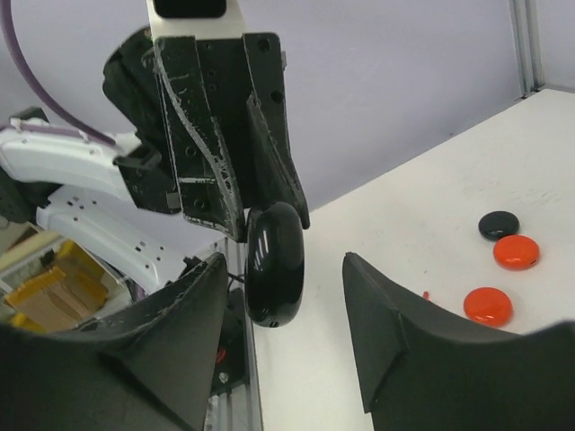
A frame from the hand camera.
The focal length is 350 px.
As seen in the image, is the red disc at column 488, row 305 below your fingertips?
Yes
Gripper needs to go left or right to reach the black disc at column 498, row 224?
Right
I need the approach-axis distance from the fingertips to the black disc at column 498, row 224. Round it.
21 centimetres
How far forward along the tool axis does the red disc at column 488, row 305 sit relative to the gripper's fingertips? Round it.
9 centimetres
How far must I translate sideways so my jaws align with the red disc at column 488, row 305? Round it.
Right: 22 centimetres
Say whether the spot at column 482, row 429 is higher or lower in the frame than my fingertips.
Lower
